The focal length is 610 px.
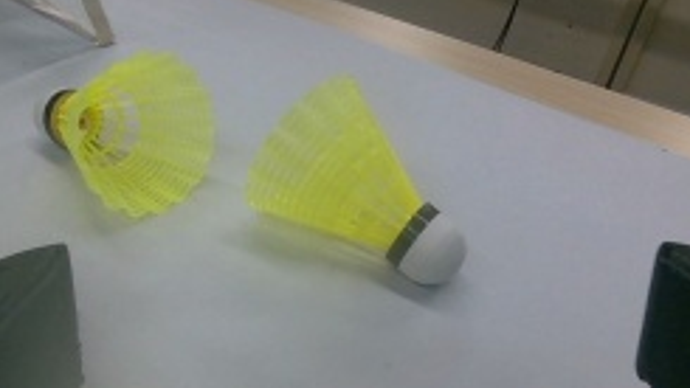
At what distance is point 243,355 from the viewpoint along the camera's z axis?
195 millimetres

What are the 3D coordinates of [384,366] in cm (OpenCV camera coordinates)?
(1.3, 5.7, 19.9)

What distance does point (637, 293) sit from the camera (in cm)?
24.4

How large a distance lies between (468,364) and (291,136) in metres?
0.10

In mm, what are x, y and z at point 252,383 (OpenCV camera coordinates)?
(-29, 60, 187)

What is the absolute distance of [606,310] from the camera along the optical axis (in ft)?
0.77

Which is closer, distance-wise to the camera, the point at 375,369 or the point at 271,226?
the point at 375,369

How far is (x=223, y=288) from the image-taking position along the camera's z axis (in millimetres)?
219

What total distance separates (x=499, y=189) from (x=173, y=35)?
0.23 m

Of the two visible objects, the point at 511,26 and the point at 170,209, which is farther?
the point at 511,26

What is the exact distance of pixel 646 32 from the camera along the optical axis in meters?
1.37

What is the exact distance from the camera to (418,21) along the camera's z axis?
1.60 m

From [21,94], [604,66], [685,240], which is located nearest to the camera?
[685,240]

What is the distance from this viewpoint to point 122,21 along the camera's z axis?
398mm

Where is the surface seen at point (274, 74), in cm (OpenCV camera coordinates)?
(-4.2, -7.0, 36.1)

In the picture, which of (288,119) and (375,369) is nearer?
(375,369)

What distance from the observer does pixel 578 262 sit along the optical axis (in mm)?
255

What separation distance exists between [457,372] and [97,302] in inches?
4.92

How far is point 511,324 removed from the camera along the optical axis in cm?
22.2

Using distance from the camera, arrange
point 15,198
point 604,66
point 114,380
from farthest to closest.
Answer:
point 604,66
point 15,198
point 114,380

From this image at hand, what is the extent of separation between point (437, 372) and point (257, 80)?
0.696 ft

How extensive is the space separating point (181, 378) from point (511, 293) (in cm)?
12.5
